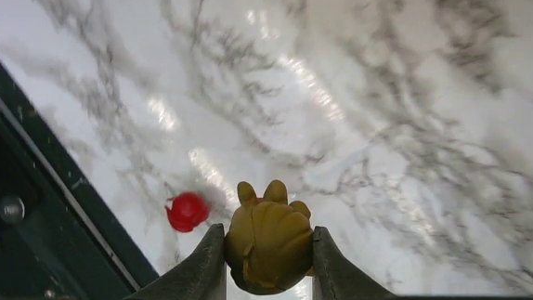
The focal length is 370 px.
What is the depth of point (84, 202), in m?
0.39
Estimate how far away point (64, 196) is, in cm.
38.9
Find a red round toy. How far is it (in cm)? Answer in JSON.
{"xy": [189, 210], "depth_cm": 32.8}
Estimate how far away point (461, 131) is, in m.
0.34
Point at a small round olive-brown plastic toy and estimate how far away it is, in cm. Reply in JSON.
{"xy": [268, 243], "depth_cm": 12.7}
